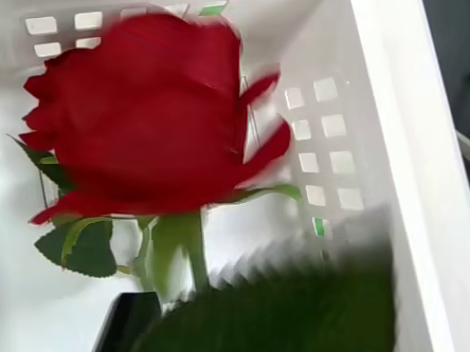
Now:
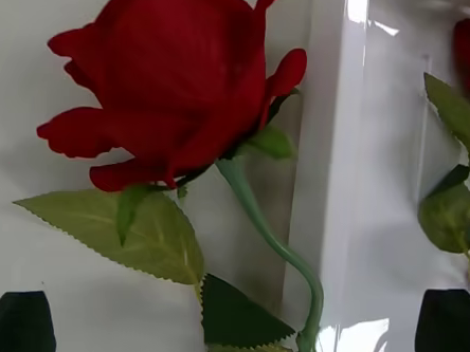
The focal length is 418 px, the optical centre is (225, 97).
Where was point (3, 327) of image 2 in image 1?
on the gripper
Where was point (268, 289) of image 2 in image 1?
out of view
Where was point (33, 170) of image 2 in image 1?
out of view
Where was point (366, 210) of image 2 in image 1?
[19, 243]
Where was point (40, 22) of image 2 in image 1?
out of view
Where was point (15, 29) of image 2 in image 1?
out of view
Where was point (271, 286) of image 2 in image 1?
out of view
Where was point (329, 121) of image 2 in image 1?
out of view
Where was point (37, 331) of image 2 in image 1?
on the gripper
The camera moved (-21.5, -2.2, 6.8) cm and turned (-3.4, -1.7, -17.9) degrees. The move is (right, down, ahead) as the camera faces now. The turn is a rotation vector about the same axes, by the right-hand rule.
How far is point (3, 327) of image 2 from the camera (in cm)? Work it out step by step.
Match in image 1: it moves with the camera, so can't triangulate
Depth ≈ 8.1 cm
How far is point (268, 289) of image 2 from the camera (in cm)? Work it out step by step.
Match in image 1: out of view, so can't triangulate
Depth ≈ 19.4 cm
